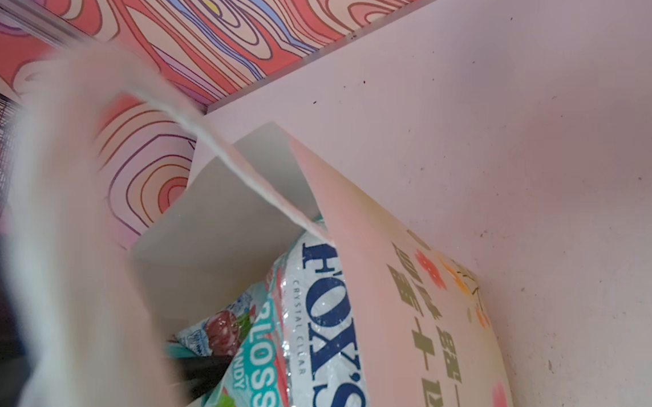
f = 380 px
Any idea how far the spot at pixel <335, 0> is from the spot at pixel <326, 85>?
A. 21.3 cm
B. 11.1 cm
B
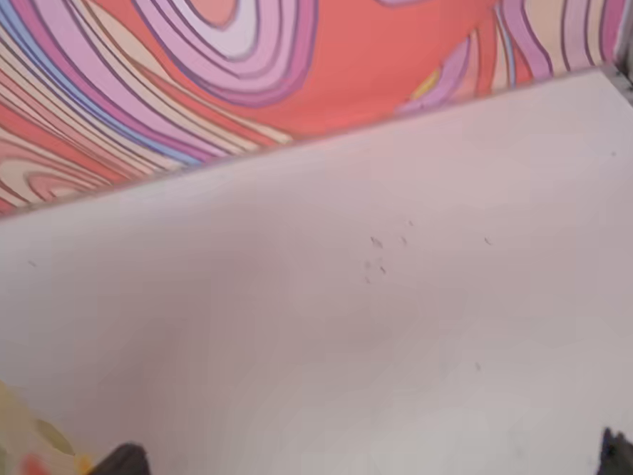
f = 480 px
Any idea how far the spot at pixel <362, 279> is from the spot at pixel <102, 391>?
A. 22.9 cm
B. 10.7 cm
A
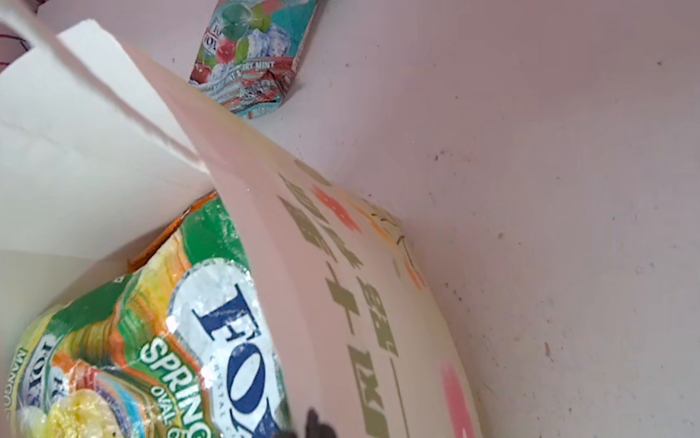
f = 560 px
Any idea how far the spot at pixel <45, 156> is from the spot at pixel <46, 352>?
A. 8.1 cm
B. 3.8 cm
A
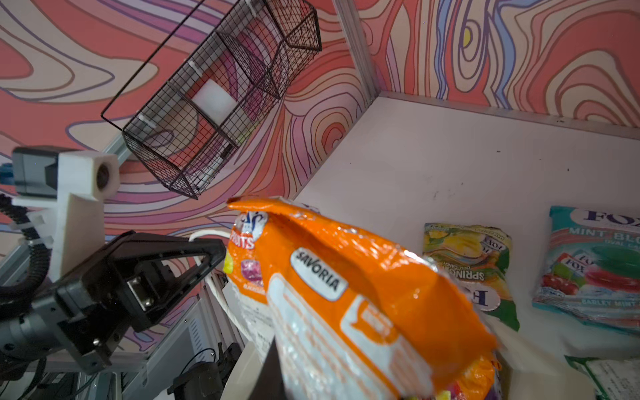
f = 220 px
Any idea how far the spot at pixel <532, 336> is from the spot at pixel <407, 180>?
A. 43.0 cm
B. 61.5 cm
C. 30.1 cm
C
